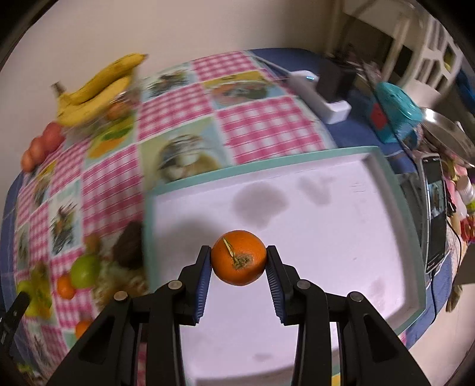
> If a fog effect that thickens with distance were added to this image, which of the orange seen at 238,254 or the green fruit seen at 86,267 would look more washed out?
the green fruit
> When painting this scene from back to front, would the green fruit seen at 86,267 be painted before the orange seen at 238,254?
yes
